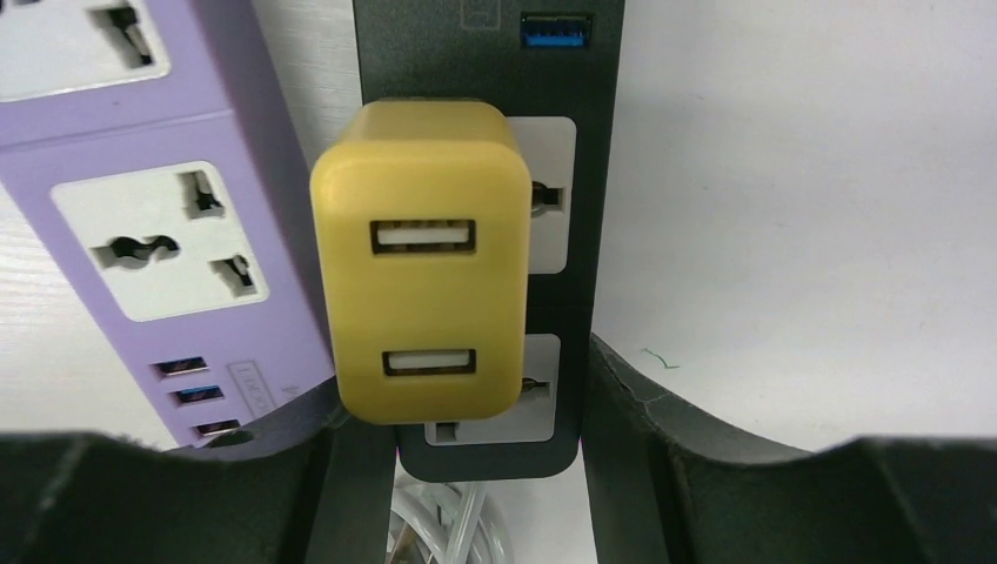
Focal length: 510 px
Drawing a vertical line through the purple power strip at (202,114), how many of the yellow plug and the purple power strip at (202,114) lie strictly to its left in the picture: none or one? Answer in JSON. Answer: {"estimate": "none"}
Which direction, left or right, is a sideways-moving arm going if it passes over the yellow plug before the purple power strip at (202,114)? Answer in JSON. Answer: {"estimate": "left"}
